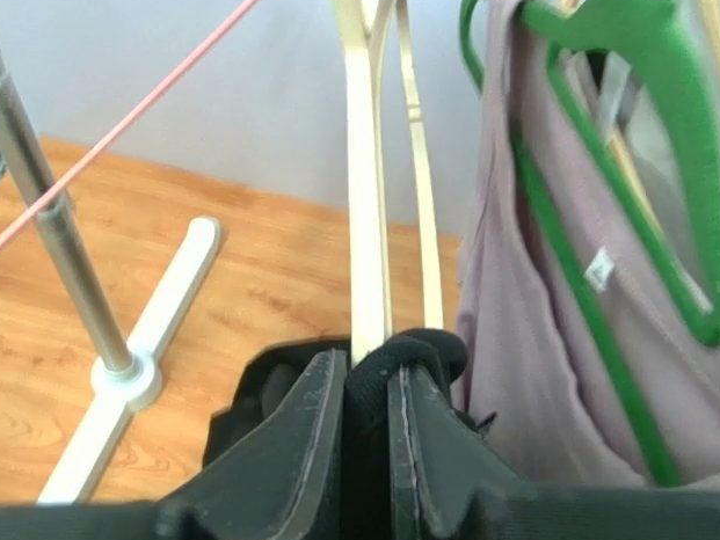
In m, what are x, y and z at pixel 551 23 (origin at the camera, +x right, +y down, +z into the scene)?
(0.076, -0.098, 0.298)

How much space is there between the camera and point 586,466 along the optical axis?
0.994 feet

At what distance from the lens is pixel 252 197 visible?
0.818 m

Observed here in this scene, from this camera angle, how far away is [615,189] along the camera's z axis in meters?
0.270

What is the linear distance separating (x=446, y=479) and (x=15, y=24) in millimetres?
806

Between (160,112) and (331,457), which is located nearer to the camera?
(331,457)

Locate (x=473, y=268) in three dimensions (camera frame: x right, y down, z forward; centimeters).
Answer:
(6.5, -0.1, 42.5)

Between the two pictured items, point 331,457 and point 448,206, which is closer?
point 331,457

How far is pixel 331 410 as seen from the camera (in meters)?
0.110

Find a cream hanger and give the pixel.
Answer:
(366, 218)

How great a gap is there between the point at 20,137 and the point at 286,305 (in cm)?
35.1

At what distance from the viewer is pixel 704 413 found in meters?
0.230

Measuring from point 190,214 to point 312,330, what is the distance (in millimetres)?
203

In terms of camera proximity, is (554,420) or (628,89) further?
(554,420)

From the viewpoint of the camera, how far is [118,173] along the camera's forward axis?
84.7cm

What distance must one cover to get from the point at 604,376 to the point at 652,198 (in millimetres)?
80

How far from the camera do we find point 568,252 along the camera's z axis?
0.316 metres

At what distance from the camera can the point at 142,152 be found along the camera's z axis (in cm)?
84.9
